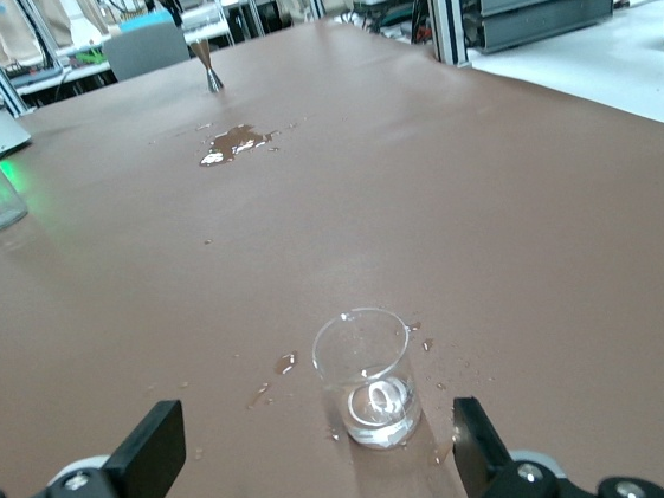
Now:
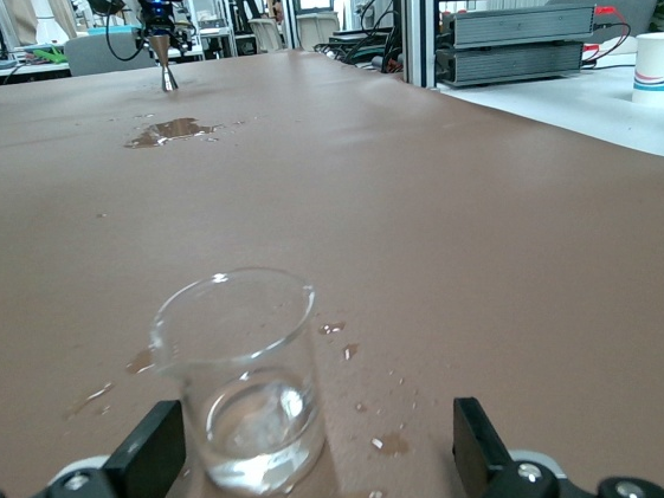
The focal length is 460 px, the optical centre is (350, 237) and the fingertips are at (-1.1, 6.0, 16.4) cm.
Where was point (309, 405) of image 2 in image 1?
[411, 393]
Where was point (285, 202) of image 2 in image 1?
[353, 214]
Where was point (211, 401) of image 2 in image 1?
[348, 393]
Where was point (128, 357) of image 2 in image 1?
[272, 362]
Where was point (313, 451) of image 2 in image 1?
[415, 419]
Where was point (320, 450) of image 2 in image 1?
[419, 417]
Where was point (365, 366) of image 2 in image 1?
[440, 355]
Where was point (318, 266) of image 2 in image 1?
[392, 274]
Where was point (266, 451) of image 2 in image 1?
[389, 422]
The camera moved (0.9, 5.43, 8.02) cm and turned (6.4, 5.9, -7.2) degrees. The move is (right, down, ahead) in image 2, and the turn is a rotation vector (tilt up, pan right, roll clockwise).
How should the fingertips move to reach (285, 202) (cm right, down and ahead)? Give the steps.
In image 1: (353, 214)
Lens distortion: small
With the camera's turn undone = (353, 214) rotated by (-6.4, -5.9, 7.2) degrees = (305, 263)
Disparity in y = 263 - 202 = 61 px
Pixels from centre = 263 - 237 = 26 px
Depth = (focal length * move down - pixels from centre * move ahead) / disparity = (460 * 5.43 - 26 * 8.02) / 61 = (2497.8 - 208.52) / 61 = 2289.28 / 61 = 37.5 cm
Right of the camera = (x - centre x) * depth / focal length = (285 - 350) * 37.5 / 460 = -5.3 cm
Down from the camera = (y - centre y) * depth / focal length = (202 - 237) * 37.5 / 460 = -2.9 cm
From the fingertips = (right, down, depth) - fingertips = (-5.3, -2.9, 37.5) - (-1.1, 6.0, 16.4) = (-4.2, -8.9, 21.1) cm
Would the fingertips close on that exact spot? no
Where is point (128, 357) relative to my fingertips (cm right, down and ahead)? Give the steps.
In image 1: (272, 362)
Lens distortion: small
With the camera's turn undone = (272, 362) rotated by (-6.4, -5.9, 7.2) degrees = (199, 408)
Disparity in x = 199 - 128 = 71 px
Pixels from centre = 199 - 350 = -151 px
Depth = (focal length * move right - pixels from centre * move ahead) / disparity = (460 * 0.9 - (-151) * 8.02) / 71 = (414 - (-1211.02)) / 71 = 1625.02 / 71 = 22.9 cm
Right of the camera ≈ -11.1 cm
Down from the camera ≈ 6.1 cm
From the fingertips = (right, down, depth) - fingertips = (-11.1, 6.1, 22.9) - (-1.1, 6.0, 16.4) = (-10.0, 0.1, 6.5) cm
Would the fingertips close on that exact spot? no
